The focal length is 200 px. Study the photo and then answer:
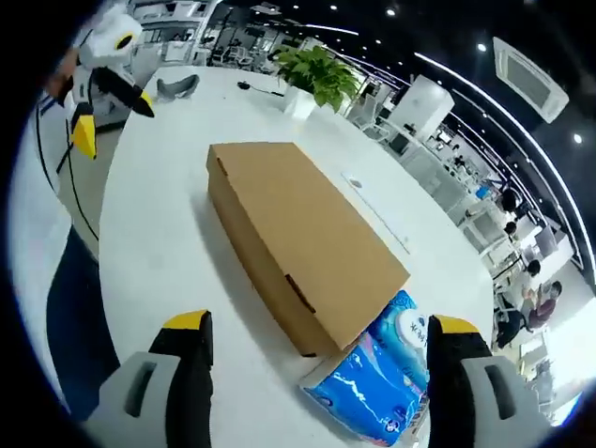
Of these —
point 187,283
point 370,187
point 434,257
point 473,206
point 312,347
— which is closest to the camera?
point 312,347

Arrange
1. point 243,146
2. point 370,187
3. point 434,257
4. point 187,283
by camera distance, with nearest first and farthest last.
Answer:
1. point 187,283
2. point 243,146
3. point 434,257
4. point 370,187

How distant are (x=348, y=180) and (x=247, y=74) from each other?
1.377m

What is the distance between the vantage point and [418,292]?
14.01 inches

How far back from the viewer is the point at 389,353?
0.184m

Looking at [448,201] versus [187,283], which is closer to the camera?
[187,283]

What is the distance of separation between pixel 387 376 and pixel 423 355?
6.9 cm

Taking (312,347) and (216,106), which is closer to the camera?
(312,347)

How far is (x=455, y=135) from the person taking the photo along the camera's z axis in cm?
395.3

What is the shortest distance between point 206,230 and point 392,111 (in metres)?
5.992

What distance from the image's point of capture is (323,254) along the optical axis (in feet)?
0.674

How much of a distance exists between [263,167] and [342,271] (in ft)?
0.571

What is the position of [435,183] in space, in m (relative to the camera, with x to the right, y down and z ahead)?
(0.867, -0.266, 1.028)

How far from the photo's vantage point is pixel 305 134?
671 mm

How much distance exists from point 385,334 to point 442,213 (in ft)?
2.812

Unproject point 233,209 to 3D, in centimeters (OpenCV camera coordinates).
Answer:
(-8.0, -1.8, 23.7)

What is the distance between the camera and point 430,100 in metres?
3.555

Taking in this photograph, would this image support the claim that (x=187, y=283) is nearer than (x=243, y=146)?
Yes

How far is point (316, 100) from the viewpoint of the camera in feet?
2.155

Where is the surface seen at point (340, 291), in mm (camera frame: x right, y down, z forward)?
(41, 66, 182)

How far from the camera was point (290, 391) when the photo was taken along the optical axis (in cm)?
16.9

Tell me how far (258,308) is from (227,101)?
78.1cm

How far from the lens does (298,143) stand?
0.598m
